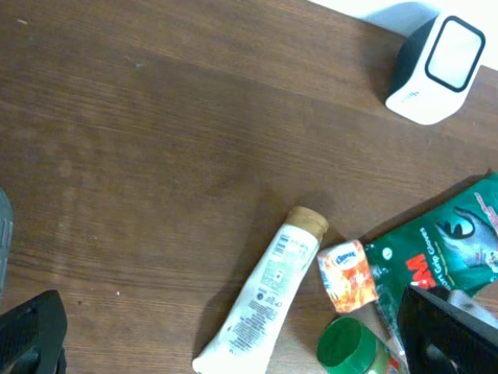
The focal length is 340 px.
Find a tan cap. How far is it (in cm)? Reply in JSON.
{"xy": [303, 217], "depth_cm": 38.1}
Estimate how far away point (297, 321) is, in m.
0.403
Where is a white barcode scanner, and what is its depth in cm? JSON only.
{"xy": [437, 63], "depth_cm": 44.0}
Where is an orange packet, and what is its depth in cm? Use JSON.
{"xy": [348, 278], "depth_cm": 40.0}
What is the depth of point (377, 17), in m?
0.501
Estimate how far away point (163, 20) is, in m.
0.413
